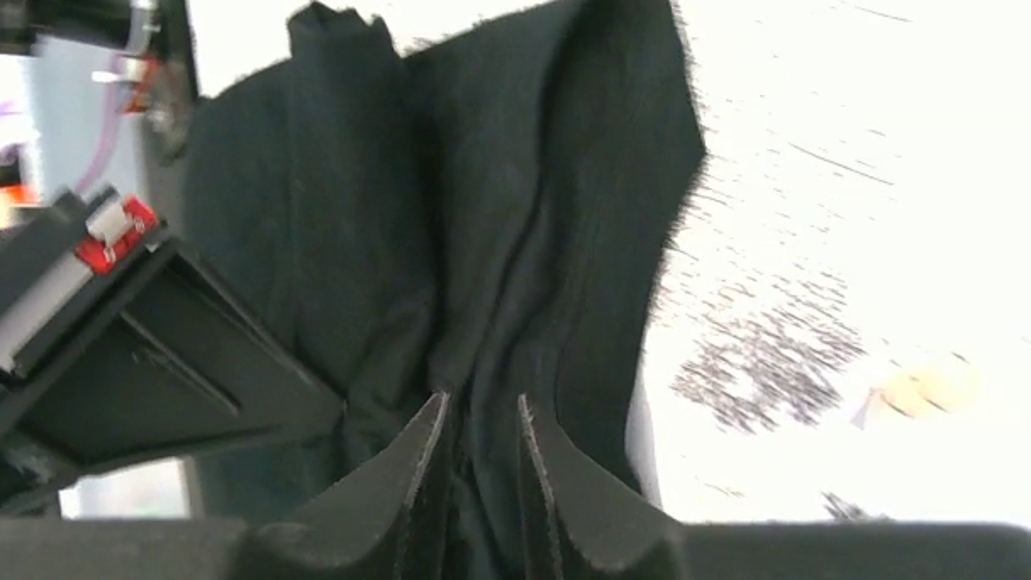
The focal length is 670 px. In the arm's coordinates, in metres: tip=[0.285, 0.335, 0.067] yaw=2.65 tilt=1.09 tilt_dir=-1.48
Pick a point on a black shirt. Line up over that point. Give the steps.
Black shirt: pixel (523, 180)
Where the gripper would land: (602, 390)
Error right in the image ≈ -0.023 m
Error up in the image ≈ 0.058 m
Image right, in the arm's axes = (cos(yaw), sin(yaw)) = (cos(2.65), sin(2.65)) = (-0.882, 0.472)
Image up, in the arm's axes = (-sin(yaw), cos(yaw)) = (-0.472, -0.882)
Move = error right * image right + error up * image up = -0.023 * (-0.882, 0.472) + 0.058 * (-0.472, -0.882) = (-0.007, -0.062) m
New position = tip + move = (0.285, 0.335) + (-0.007, -0.062) = (0.278, 0.273) m
Distance to move = sqrt((-0.007)^2 + (-0.062)^2) = 0.062 m
Already lined up (within 0.02 m)? 0.062 >= 0.02, so no
